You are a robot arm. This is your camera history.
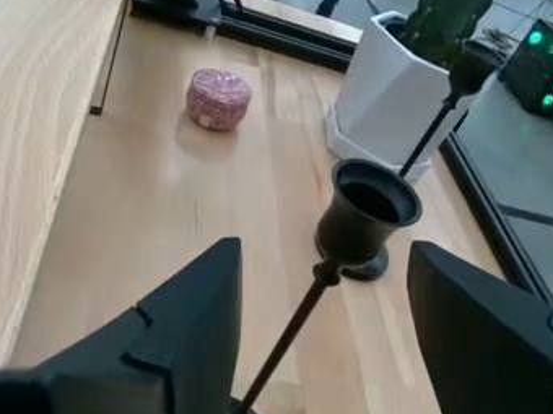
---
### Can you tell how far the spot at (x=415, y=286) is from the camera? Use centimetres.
10.5

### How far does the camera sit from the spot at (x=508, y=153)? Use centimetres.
283.1

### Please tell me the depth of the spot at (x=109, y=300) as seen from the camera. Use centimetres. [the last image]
34.6

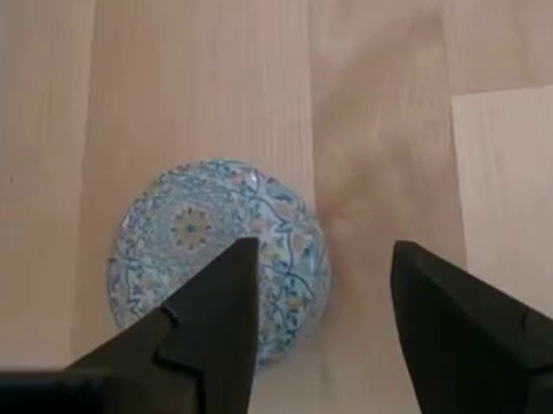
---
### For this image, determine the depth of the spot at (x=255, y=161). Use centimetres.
18.8

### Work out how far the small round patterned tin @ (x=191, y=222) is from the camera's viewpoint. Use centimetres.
14.5

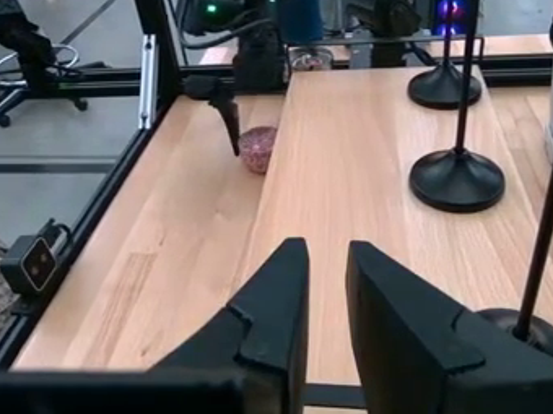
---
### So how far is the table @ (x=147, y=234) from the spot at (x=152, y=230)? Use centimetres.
0.7

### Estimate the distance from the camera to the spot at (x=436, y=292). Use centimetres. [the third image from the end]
9.2

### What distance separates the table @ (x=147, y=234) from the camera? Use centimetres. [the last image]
61.2

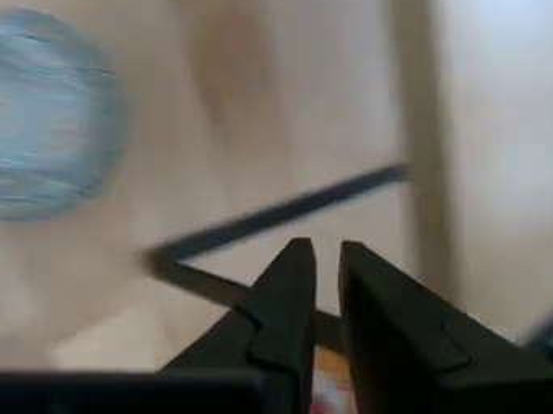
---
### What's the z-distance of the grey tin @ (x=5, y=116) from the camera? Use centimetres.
18.1

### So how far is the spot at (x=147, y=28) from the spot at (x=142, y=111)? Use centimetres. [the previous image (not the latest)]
13.0

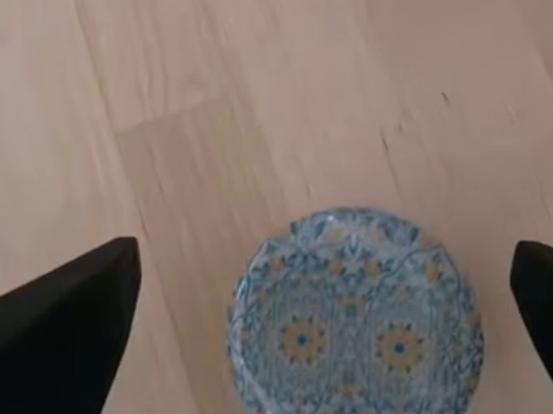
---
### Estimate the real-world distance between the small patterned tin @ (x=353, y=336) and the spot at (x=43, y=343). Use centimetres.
6.5

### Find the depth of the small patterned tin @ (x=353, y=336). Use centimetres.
11.6

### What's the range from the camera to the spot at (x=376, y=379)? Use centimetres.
11.5

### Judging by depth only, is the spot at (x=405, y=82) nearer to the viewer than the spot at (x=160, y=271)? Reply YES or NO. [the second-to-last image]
NO

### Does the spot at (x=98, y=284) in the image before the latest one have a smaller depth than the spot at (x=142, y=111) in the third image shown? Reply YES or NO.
YES

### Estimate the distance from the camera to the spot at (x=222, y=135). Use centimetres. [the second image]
19.3

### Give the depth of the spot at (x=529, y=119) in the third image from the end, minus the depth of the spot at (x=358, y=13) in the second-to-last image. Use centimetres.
41.8

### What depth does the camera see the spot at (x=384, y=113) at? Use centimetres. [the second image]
17.9

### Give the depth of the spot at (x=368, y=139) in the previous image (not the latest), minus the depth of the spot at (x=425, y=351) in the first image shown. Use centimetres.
20.4

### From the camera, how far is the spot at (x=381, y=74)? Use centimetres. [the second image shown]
18.1

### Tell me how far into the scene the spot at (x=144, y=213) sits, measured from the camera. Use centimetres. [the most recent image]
17.2

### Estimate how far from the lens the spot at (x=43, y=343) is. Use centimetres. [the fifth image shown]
7.3

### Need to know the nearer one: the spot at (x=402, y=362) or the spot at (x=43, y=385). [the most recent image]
spot at (x=43, y=385)

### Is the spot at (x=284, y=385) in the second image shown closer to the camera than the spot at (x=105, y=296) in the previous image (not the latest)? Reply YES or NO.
YES

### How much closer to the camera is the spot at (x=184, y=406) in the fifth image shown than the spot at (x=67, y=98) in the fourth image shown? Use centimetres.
2.8

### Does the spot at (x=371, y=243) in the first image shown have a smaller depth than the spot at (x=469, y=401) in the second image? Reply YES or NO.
NO

